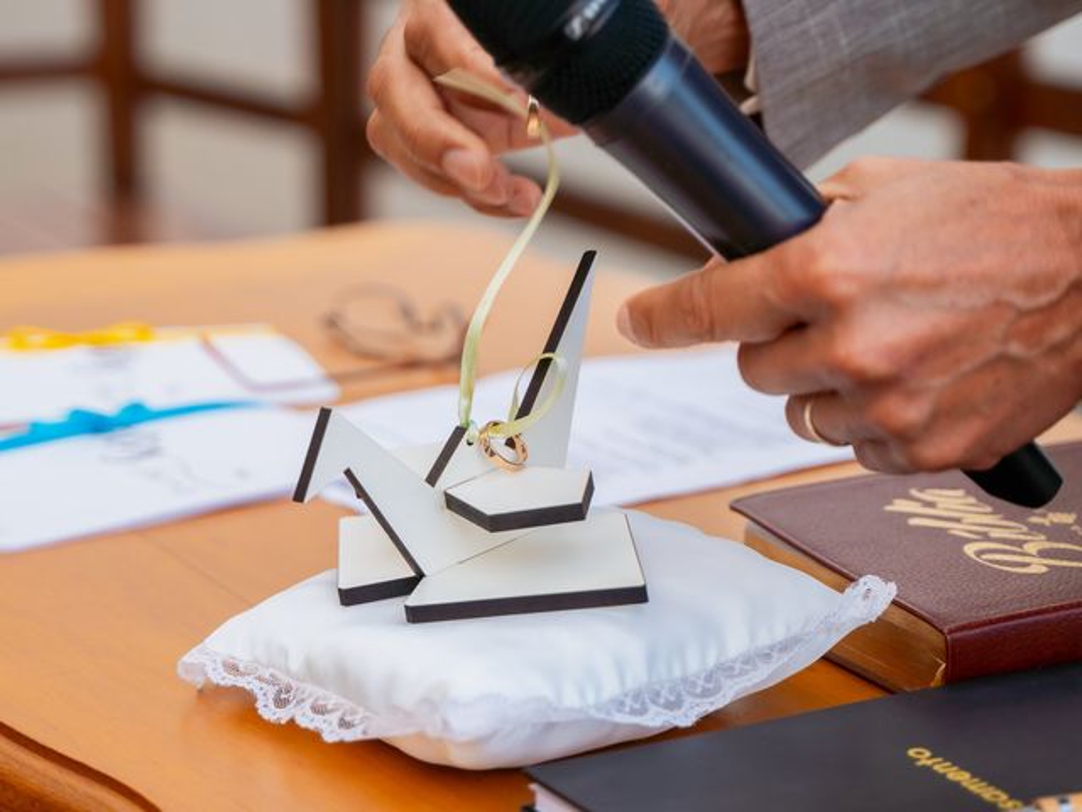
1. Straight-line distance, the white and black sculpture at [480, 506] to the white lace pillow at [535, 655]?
About 5.5 cm, straight-line.
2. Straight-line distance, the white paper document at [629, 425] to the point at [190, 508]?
About 21.5 cm, straight-line.
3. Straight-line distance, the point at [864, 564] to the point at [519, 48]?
About 24.5 cm, straight-line.
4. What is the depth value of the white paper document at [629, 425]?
About 107.8 cm from the camera.
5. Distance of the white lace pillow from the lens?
That's 73.1 cm.
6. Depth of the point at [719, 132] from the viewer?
Roughly 67.7 cm.
